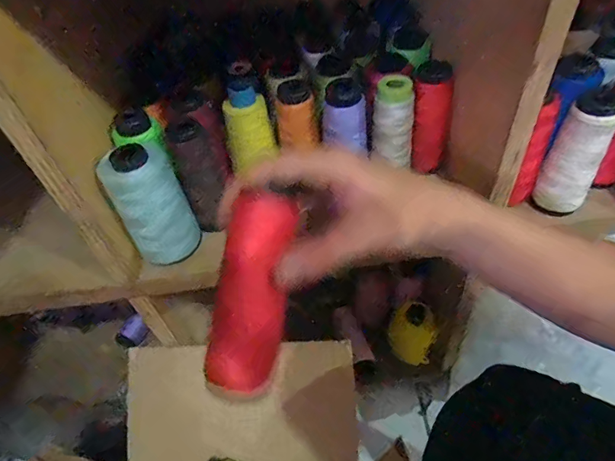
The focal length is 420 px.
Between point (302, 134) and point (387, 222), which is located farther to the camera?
point (302, 134)

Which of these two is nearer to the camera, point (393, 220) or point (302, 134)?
point (393, 220)

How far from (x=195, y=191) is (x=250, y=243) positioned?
0.675ft

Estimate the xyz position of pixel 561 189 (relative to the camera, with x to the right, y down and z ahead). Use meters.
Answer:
(0.226, -0.037, 0.370)

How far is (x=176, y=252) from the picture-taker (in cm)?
37.9

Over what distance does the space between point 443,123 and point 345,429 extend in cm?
30.9

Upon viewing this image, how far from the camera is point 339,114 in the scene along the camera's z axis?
37.4 cm

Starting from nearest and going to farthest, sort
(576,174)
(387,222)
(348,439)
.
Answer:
1. (387,222)
2. (576,174)
3. (348,439)

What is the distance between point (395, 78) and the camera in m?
0.362

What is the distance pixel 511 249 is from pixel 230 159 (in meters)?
0.260

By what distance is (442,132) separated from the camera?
0.410 meters

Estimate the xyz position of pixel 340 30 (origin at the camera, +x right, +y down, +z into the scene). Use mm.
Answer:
(32, -194, 405)

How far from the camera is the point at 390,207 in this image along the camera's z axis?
228 mm

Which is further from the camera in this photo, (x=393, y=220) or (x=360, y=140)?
(x=360, y=140)

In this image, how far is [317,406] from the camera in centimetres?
40.1

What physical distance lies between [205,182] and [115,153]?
0.295 ft

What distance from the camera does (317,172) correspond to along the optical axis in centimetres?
23.6

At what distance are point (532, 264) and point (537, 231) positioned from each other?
2.4 centimetres

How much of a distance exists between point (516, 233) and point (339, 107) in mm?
184

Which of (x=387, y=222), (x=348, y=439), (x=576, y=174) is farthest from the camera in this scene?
(x=348, y=439)

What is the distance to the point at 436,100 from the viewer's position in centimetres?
38.8

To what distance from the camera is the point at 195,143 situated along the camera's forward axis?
15.54 inches

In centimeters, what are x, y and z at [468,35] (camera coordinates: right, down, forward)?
(13.3, -16.2, 34.6)
